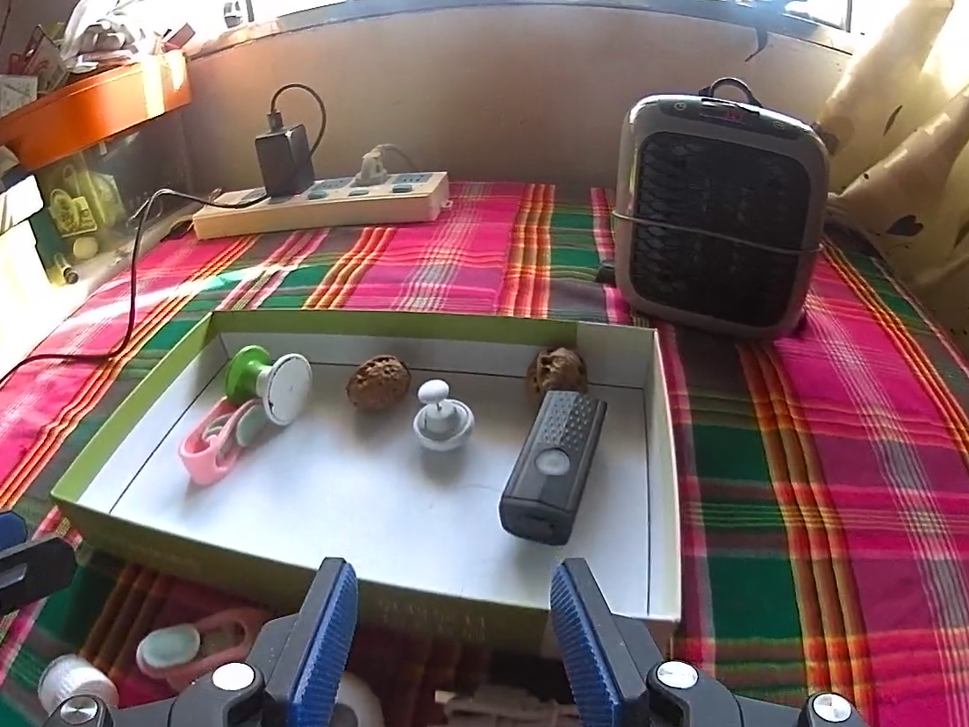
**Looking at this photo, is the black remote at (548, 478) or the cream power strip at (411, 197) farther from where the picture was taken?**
The cream power strip

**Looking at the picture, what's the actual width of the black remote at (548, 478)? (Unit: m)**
0.027m

